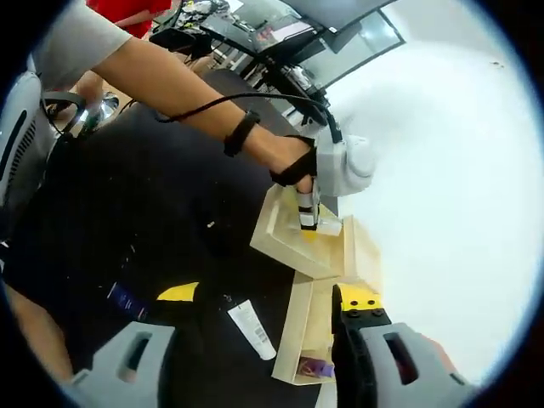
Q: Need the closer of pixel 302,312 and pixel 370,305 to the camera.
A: pixel 370,305
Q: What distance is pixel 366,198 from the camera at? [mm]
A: 600
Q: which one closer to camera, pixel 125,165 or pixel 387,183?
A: pixel 125,165
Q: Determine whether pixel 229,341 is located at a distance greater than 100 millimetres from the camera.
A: Yes.
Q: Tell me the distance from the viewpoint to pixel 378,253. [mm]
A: 423
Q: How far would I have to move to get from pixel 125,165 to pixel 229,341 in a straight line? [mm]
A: 312
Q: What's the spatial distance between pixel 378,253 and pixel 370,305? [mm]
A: 438
